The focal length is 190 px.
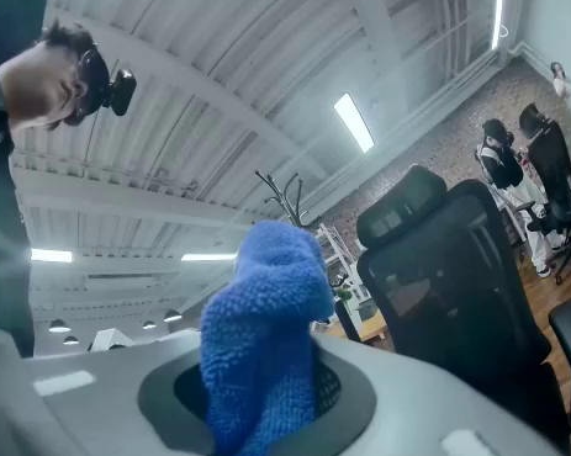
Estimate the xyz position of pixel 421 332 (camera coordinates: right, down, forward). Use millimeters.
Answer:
(404, 296, 447)

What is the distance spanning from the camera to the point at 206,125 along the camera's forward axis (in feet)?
5.345

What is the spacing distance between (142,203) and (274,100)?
6.127ft

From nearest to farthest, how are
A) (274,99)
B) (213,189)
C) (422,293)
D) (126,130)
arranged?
1. (422,293)
2. (126,130)
3. (274,99)
4. (213,189)

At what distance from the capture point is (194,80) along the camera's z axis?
42.74 inches

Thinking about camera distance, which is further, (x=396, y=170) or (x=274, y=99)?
(x=396, y=170)

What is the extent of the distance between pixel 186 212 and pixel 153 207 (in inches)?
17.96

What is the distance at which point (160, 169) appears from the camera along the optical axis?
5.804 ft

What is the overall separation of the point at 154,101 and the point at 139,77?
0.827 ft

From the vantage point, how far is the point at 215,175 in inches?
88.52

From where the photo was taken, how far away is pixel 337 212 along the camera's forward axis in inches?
129.86

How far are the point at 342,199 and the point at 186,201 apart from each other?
98.69 inches

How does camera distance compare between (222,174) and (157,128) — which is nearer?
(157,128)

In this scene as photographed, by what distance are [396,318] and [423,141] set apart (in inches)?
122.29

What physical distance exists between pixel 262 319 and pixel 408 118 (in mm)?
3300

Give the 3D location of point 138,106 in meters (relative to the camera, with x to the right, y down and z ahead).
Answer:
(-1.208, -1.057, 1.139)

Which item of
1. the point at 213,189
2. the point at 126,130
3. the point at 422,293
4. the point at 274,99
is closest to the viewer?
the point at 422,293

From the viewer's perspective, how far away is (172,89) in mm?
1185

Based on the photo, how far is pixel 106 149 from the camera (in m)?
1.240

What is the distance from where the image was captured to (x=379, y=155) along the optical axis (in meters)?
2.777

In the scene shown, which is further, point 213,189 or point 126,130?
point 213,189

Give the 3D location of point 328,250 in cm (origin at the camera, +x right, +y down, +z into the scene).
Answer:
(76.8, 40.1, 328.2)

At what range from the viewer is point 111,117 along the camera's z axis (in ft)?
3.473
